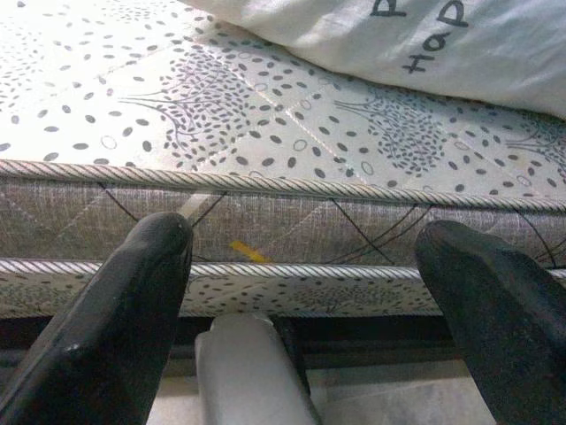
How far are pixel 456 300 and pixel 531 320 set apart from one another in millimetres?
23

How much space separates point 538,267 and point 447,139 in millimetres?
245

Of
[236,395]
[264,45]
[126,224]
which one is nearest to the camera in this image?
[236,395]

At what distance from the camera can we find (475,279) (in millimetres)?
75

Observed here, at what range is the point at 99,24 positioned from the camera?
28.3 centimetres

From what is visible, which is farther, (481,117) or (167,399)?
(167,399)

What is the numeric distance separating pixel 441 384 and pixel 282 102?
1.798 ft

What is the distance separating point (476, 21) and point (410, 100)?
7.9 centimetres

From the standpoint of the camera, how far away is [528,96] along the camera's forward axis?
0.273m

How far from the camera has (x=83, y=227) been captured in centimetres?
22.1

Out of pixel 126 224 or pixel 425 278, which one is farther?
pixel 126 224

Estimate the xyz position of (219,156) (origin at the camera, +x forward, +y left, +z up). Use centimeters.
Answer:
(23.7, 4.5, 3.8)

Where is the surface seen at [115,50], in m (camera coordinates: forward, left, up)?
(0.270, 0.131, 0.124)

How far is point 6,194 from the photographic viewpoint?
0.207 meters

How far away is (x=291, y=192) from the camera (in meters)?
0.235

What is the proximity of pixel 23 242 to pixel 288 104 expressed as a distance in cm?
20.1

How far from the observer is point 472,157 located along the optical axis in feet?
0.926

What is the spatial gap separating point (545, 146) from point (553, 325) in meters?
0.309

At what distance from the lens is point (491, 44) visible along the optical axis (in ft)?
0.802

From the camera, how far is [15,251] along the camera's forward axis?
228mm

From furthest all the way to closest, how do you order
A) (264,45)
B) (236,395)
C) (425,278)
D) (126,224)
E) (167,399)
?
(167,399) > (264,45) > (126,224) > (236,395) > (425,278)

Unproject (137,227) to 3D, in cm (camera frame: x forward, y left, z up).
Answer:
(8.6, 3.6, -0.3)

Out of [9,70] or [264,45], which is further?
[264,45]
